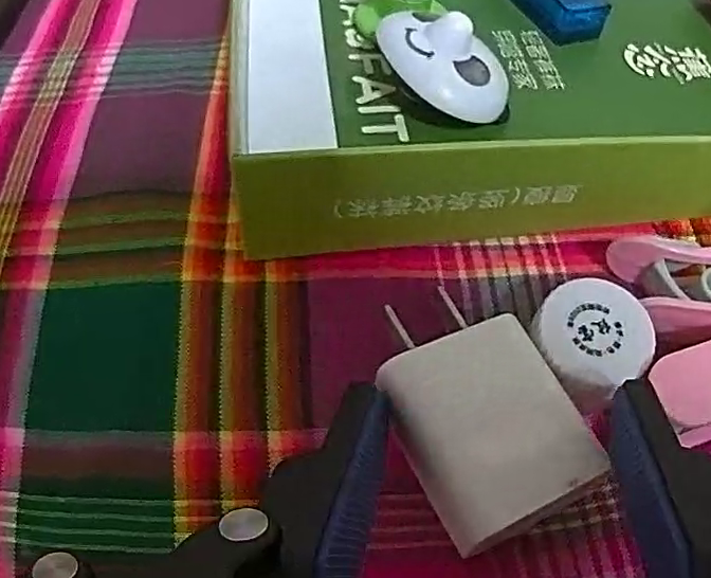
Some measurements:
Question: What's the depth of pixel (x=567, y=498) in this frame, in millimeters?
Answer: around 112 millimeters

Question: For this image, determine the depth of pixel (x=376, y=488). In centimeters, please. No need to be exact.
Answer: around 10 centimeters

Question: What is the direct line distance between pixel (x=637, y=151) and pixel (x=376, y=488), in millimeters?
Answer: around 95 millimeters

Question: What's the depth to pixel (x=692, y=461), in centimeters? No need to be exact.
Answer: around 9 centimeters

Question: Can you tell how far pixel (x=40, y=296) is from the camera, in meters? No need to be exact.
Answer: around 0.15 meters

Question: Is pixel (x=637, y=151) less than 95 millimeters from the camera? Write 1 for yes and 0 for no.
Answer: 0

